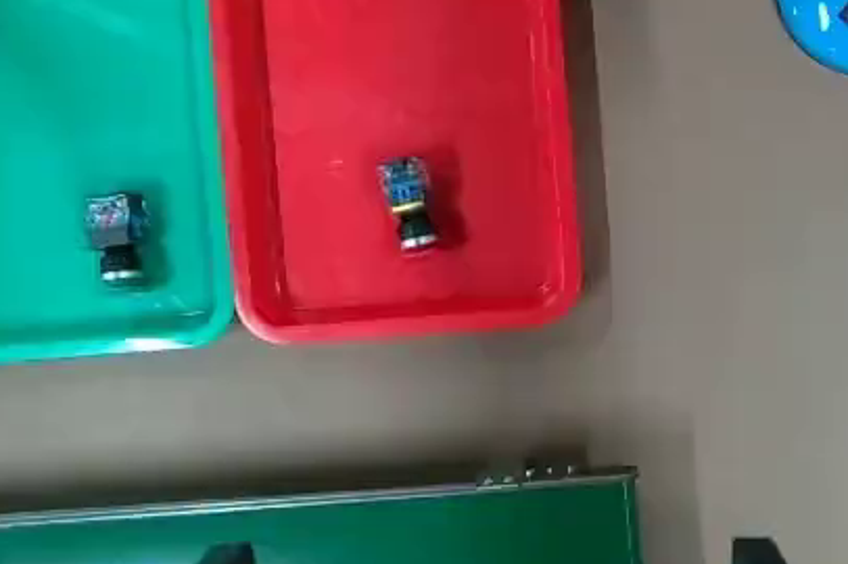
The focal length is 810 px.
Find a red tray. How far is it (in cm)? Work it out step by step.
Pixel: (387, 21)
Endpoints: (222, 124), (567, 97)
Span in pixels = √((567 − 222)² + (124 − 97)²) = 346 px
True span ≈ 26.0 cm
Depth = focal length × true span / span in pixels = 810 × 26.0 / 346 = 60.9 cm
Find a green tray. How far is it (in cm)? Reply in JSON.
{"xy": [44, 49], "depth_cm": 64.2}
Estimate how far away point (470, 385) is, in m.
0.633
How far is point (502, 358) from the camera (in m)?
0.631
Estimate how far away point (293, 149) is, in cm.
63.3
